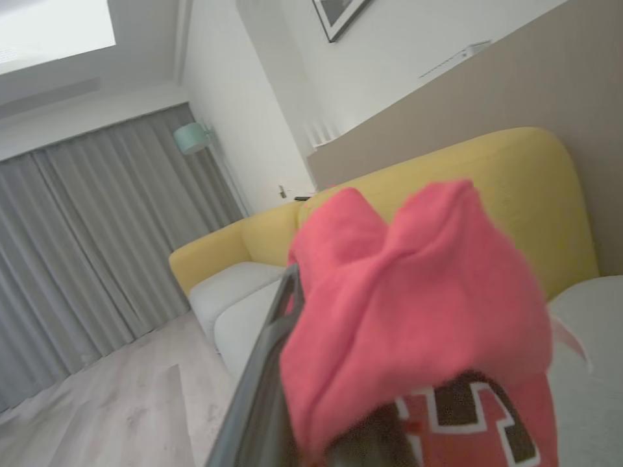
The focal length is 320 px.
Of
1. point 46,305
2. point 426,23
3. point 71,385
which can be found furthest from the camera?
point 46,305

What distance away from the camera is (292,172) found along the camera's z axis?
2117mm

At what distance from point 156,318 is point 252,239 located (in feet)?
5.231

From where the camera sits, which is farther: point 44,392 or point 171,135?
point 171,135

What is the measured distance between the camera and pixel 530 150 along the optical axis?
72.7 cm

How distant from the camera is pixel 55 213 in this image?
9.561 ft

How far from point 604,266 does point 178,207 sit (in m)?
3.397

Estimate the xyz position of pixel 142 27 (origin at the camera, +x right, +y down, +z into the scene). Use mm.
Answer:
(-1283, -1568, 2406)

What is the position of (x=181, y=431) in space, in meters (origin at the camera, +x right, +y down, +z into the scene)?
(-0.561, 0.857, 1.308)

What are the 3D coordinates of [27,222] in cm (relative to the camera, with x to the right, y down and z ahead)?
(-260.9, -10.1, 281.5)

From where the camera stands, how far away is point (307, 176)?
196.2cm

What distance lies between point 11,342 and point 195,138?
248.8 centimetres

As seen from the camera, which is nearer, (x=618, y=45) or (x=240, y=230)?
(x=618, y=45)

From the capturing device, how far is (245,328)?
3.826 ft

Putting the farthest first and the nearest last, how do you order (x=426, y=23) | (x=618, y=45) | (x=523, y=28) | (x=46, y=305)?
(x=46, y=305), (x=426, y=23), (x=523, y=28), (x=618, y=45)

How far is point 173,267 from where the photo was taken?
2785mm

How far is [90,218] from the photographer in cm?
303.5

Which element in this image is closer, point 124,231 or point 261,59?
point 261,59

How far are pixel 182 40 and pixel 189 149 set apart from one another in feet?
2.926

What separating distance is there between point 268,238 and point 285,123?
71.6 cm

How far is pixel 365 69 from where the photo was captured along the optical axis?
1.601 metres

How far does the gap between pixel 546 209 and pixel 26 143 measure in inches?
150.02

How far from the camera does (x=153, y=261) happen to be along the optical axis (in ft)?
10.639
